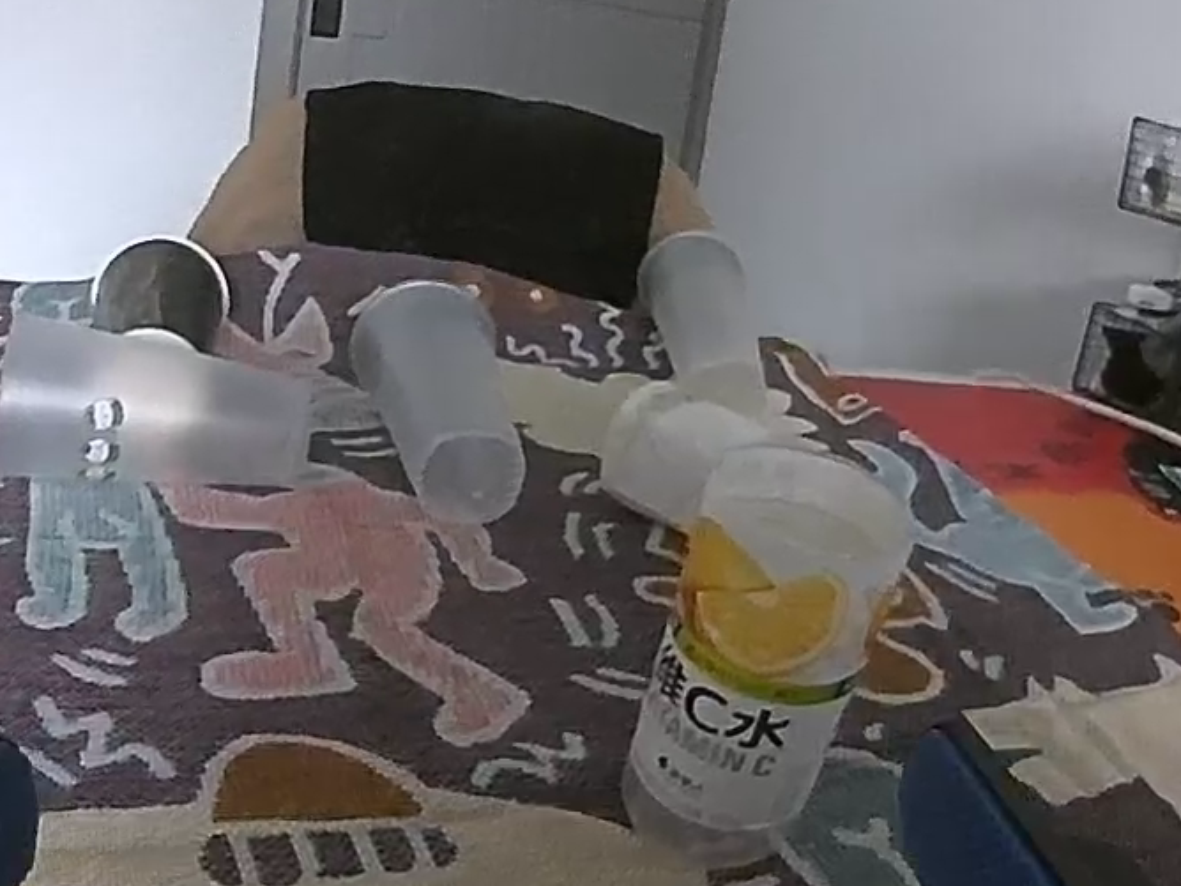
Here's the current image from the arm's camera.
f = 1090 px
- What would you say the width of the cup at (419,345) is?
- 65 millimetres.
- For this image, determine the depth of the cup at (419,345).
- 594 millimetres.
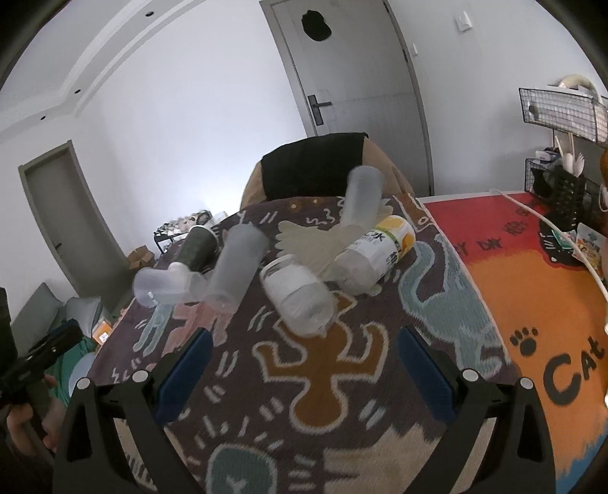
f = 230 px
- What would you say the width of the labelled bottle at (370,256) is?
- 58 millimetres.
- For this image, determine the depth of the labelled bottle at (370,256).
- 283 millimetres.
